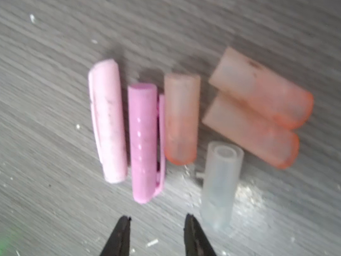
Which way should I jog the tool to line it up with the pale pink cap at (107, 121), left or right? Left
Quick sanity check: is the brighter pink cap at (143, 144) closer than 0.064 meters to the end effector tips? Yes
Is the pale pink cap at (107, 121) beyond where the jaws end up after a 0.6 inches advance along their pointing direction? Yes
